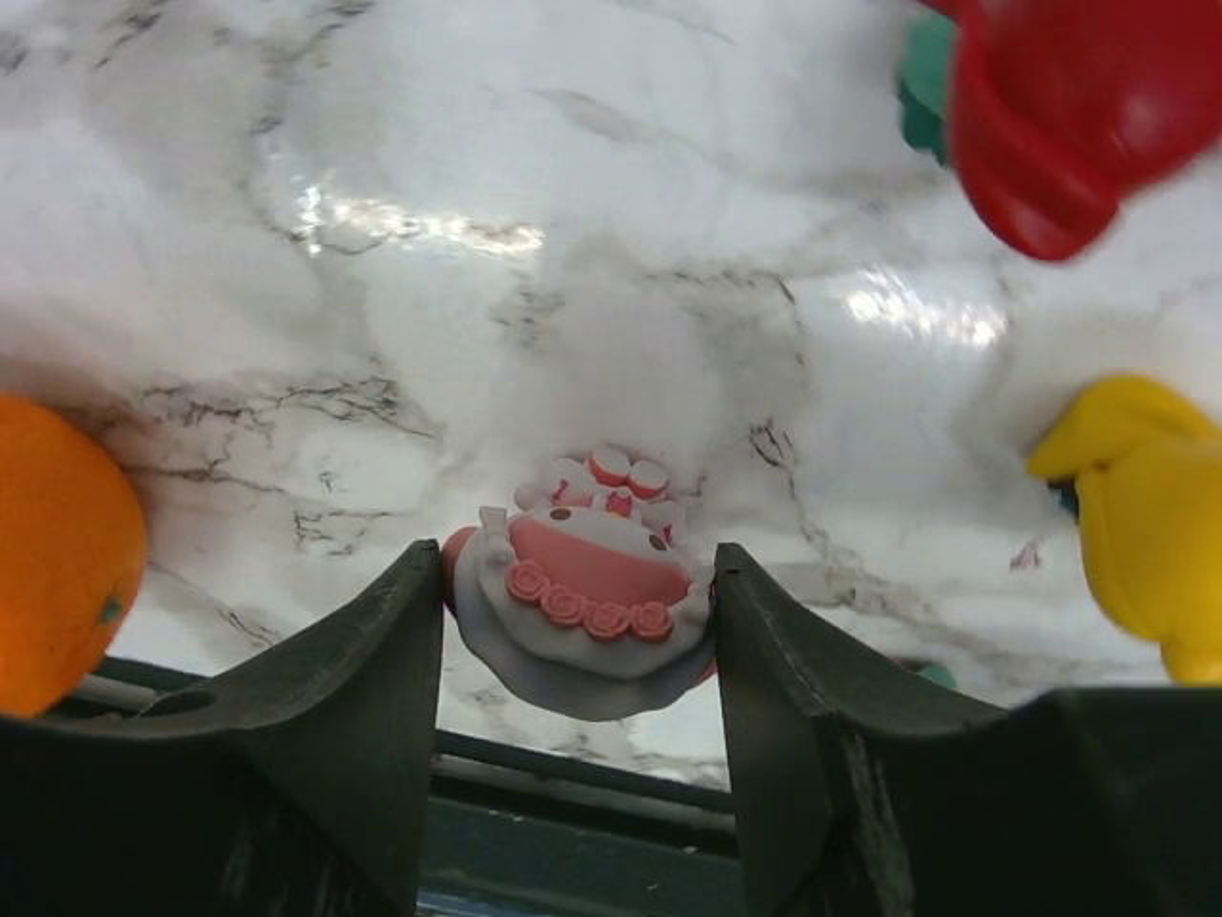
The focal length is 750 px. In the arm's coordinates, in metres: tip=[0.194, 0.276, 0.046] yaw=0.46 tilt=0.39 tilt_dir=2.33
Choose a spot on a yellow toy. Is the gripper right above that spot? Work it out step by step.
Yellow toy: pixel (1144, 516)
Where the gripper would land: (585, 561)
Error right in the picture: about 0.097 m
Error up in the picture: about 0.019 m
Picture right, in the arm's axes = (cos(yaw), sin(yaw)) = (cos(0.46), sin(0.46)) = (0.896, 0.444)
Picture up, in the arm's axes = (-sin(yaw), cos(yaw)) = (-0.444, 0.896)
Move = error right * picture right + error up * picture up = 0.097 * (0.896, 0.444) + 0.019 * (-0.444, 0.896) = (0.078, 0.060) m
Goal = tip + move = (0.194, 0.276) + (0.078, 0.060) = (0.272, 0.336) m
Length of the move = sqrt(0.078^2 + 0.060^2) = 0.098 m
Lined up (within 0.02 m)? 0.098 >= 0.02, so no
